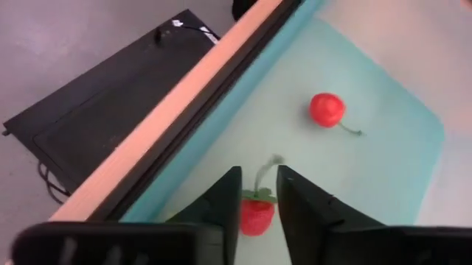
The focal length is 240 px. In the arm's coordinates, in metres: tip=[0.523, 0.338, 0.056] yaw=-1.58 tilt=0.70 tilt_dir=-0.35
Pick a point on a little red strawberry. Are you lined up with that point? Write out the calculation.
Little red strawberry: at (254, 216)
Going straight down, the gripper lands at: (234, 186)
Offset right in the image: about 0.009 m
Offset up in the image: about -0.018 m
Image right, in the arm's axes = (cos(yaw), sin(yaw)) = (cos(-1.58), sin(-1.58)) = (-0.009, -1.000)
Image up, in the arm's axes = (-sin(yaw), cos(yaw)) = (1.000, -0.009)
Move = offset right * image right + offset up * image up = 0.009 * (-0.009, -1.000) + (-0.018) * (1.000, -0.009) = (-0.018, -0.009) m
Target = tip + move = (0.523, 0.338) + (-0.018, -0.009) = (0.505, 0.329) m
Distance to move = sqrt((-0.018)^2 + (-0.009)^2) = 0.02012 m
Lined up (within 0.02 m)? 0.02012 >= 0.02, so no
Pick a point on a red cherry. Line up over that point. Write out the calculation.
Red cherry: at (327, 109)
Going straight down, the gripper lands at: (234, 186)
Offset right in the image: about 0.064 m
Offset up in the image: about 0.054 m
Image right, in the arm's axes = (cos(yaw), sin(yaw)) = (cos(-1.58), sin(-1.58)) = (-0.009, -1.000)
Image up, in the arm's axes = (-sin(yaw), cos(yaw)) = (1.000, -0.009)
Move = offset right * image right + offset up * image up = 0.064 * (-0.009, -1.000) + 0.054 * (1.000, -0.009) = (0.053, -0.064) m
Target = tip + move = (0.523, 0.338) + (0.053, -0.064) = (0.576, 0.274) m
Distance to move = sqrt(0.053^2 + (-0.064)^2) = 0.083 m
Lined up to begin with (within 0.02 m)? 0.083 >= 0.02, so no
